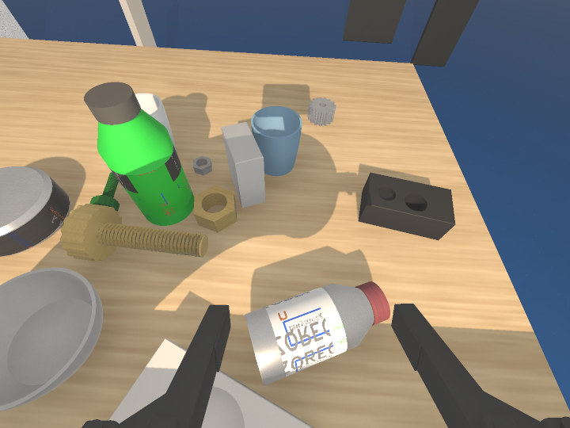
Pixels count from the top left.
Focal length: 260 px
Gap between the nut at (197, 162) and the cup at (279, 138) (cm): 5.2 cm
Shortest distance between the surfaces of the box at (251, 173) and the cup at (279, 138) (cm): 0.5 cm
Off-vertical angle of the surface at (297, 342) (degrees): 67°
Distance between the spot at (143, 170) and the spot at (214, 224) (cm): 7.7 cm
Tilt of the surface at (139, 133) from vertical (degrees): 28°
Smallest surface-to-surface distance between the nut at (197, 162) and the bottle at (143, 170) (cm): 2.3 cm
